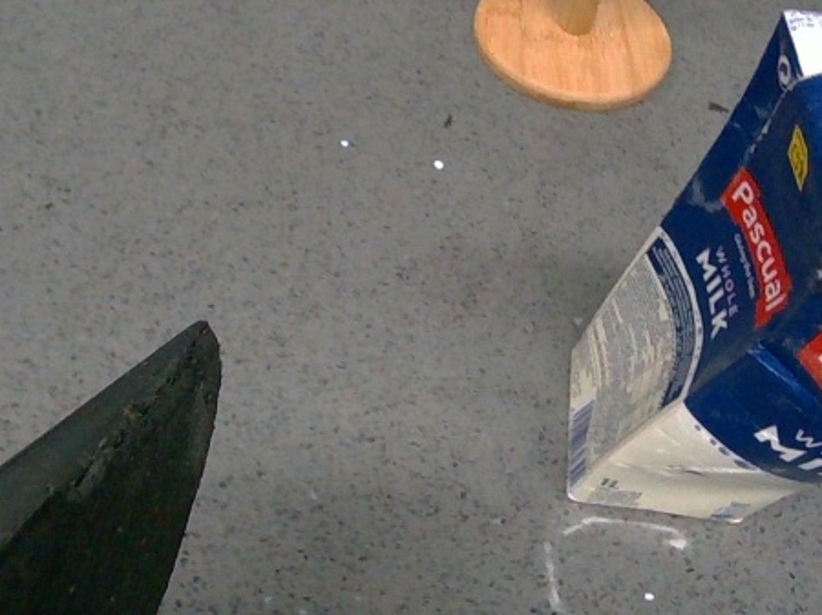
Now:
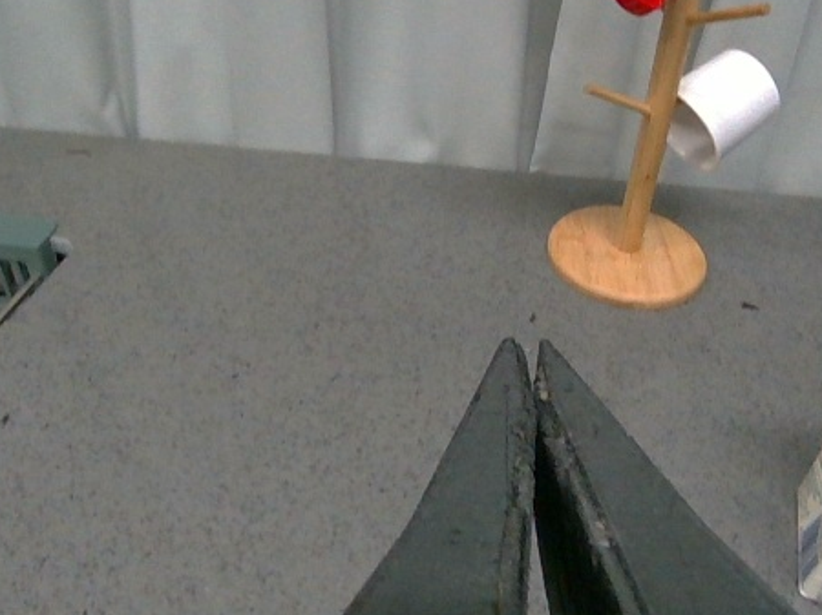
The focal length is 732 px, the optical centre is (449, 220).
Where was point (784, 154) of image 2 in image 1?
out of view
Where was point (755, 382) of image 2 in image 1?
hidden
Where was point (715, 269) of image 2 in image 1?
[681, 57]
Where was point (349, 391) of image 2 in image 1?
[203, 225]
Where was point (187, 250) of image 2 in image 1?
out of view
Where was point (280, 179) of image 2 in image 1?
out of view
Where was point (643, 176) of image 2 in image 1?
out of view
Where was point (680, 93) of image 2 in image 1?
out of view
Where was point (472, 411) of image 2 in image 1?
on the gripper
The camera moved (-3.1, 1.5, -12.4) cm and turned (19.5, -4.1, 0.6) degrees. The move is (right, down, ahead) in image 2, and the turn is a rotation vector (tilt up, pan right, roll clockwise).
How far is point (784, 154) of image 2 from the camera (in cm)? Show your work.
In image 1: out of view, so can't triangulate
Estimated depth ~ 70.8 cm
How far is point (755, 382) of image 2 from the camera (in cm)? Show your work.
In image 1: hidden, so can't triangulate
Estimated depth ~ 49.8 cm
